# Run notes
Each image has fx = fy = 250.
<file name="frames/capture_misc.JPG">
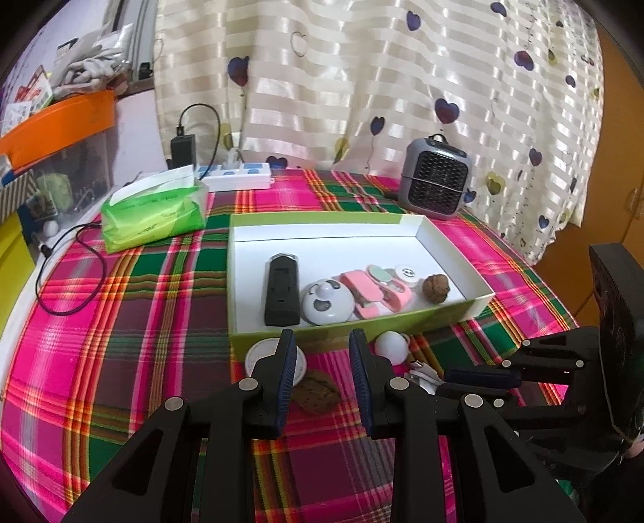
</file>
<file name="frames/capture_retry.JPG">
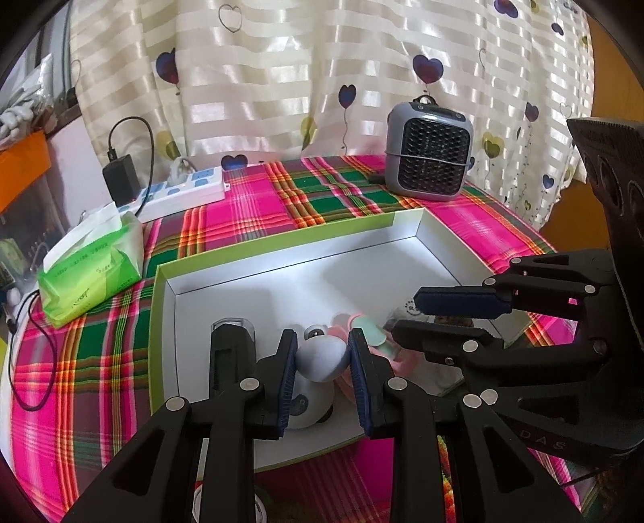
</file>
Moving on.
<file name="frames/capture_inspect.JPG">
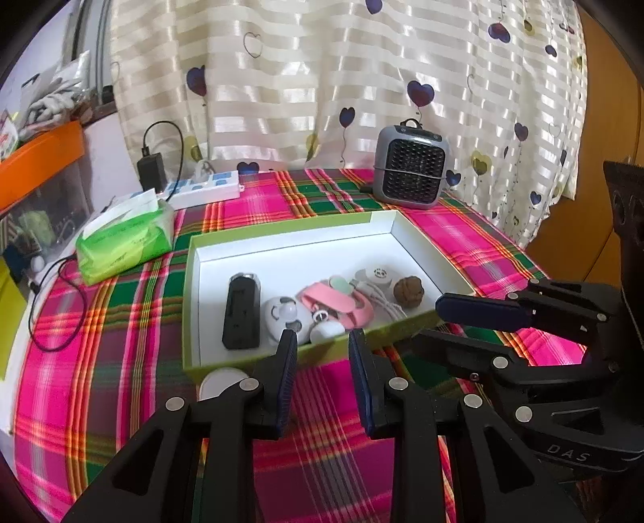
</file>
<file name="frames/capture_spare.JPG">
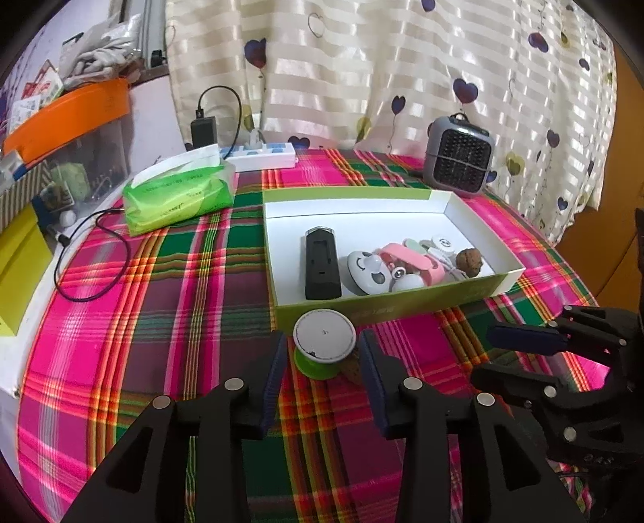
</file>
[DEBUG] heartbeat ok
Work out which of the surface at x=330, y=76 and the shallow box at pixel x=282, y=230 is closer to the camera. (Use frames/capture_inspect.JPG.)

shallow box at pixel x=282, y=230

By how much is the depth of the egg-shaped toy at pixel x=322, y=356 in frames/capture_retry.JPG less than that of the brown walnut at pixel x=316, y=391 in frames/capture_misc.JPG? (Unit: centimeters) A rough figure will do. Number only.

3

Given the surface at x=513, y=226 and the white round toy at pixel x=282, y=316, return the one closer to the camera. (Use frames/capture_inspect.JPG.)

white round toy at pixel x=282, y=316

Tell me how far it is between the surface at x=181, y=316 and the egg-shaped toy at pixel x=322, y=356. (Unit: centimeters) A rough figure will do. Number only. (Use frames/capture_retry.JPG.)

13

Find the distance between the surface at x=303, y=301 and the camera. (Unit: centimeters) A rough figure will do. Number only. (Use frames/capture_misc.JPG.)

19

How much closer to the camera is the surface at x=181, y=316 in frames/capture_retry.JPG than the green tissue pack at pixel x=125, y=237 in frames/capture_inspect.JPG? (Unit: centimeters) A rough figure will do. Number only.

6

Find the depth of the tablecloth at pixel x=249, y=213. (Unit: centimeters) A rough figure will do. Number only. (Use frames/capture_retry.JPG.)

28

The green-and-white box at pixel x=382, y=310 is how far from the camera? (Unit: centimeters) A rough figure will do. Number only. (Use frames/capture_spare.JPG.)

16

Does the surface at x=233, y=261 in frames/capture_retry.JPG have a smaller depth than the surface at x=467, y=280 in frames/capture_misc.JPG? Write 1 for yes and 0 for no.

1

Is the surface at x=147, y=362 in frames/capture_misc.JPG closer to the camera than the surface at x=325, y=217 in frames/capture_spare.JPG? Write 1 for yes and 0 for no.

1

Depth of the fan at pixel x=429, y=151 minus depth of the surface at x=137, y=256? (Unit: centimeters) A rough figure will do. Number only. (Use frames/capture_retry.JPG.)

8

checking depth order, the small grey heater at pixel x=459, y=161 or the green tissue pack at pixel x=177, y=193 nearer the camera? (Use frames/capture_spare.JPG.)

green tissue pack

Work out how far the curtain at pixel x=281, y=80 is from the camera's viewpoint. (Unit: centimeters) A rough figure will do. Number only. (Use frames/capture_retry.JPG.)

30

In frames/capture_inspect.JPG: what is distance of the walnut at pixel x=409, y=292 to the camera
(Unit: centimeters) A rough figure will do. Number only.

21

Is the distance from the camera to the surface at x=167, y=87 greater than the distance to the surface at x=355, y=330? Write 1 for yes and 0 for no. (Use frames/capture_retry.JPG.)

1

